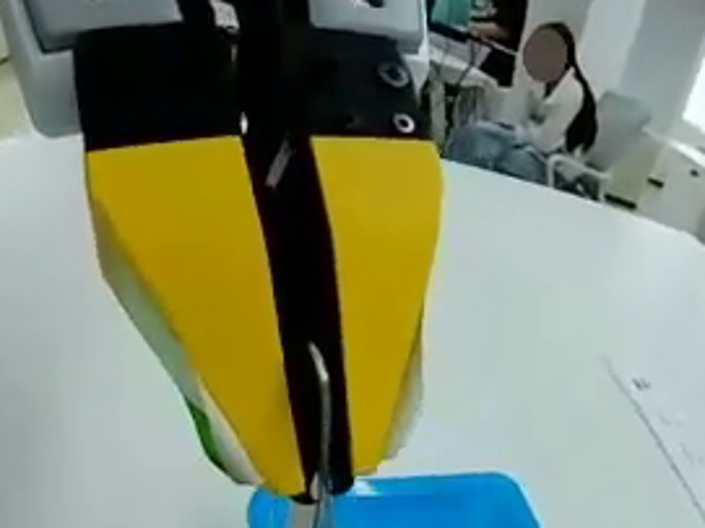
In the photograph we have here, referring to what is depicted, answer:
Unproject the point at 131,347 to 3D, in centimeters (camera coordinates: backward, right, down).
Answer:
(-31.1, -13.4, 4.8)

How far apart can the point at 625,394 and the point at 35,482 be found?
17.17 inches

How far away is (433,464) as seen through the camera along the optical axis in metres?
0.296

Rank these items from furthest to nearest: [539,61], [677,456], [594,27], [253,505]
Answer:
[594,27] > [539,61] > [677,456] > [253,505]

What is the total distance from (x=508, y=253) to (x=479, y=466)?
33.3 cm

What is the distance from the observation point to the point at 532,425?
0.350 metres

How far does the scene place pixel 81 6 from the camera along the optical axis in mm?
70

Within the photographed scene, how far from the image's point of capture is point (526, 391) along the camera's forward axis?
0.382m

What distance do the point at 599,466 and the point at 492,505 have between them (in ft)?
0.493

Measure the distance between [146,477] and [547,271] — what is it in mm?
477

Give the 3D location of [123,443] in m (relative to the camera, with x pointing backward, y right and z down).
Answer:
(-0.249, -0.115, 0.088)

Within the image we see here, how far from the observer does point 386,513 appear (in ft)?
0.706

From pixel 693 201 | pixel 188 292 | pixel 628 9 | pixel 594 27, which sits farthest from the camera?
pixel 594 27

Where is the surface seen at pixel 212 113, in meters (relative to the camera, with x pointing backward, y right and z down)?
(-0.071, -0.019, -0.021)

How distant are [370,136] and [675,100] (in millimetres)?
4645

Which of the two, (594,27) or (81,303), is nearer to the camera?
(81,303)

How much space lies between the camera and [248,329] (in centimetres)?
6.7

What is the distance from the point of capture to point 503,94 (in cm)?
229.5

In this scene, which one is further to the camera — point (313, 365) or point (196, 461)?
point (196, 461)

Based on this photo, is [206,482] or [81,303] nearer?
[206,482]

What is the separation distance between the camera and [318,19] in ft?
0.282

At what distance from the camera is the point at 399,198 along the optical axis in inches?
3.09

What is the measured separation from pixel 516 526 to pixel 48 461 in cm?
22.3
